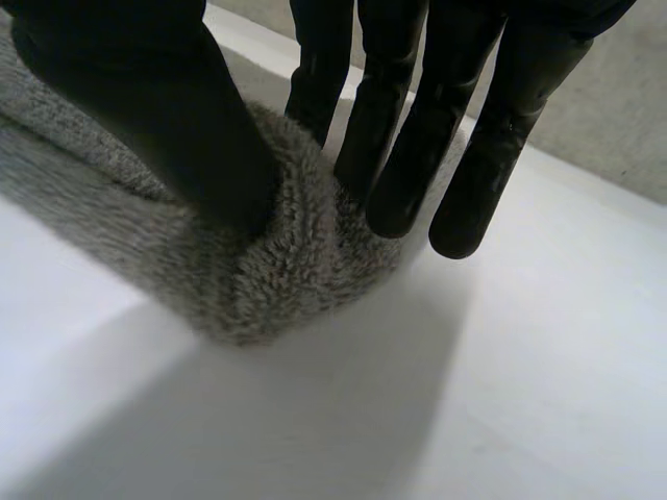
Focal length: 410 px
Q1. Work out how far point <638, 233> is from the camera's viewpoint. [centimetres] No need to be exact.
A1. ~45 centimetres

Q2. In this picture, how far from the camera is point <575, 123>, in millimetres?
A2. ~542 millimetres

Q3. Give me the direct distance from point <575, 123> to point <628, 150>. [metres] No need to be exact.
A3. ~0.07 metres

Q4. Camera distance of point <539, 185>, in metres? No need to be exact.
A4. ~0.48 metres

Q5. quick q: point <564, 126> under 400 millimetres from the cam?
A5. No

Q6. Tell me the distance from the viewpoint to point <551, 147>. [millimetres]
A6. ~565 millimetres

